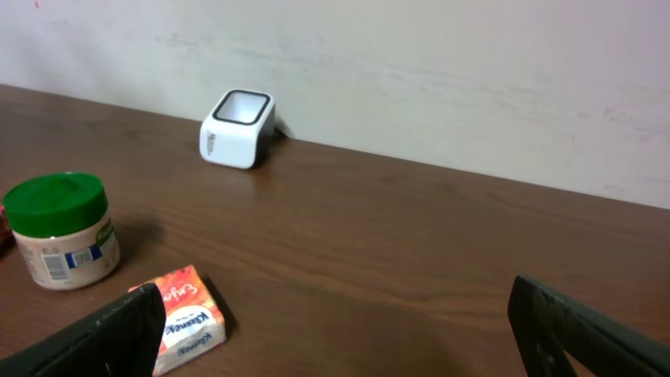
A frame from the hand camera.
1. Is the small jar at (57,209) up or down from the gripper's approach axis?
down
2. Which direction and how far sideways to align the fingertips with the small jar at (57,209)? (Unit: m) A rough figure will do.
left by 0.21
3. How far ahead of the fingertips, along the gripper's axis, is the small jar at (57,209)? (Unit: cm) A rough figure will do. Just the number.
15
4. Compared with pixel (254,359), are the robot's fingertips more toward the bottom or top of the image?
top
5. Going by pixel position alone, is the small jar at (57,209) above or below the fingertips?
above
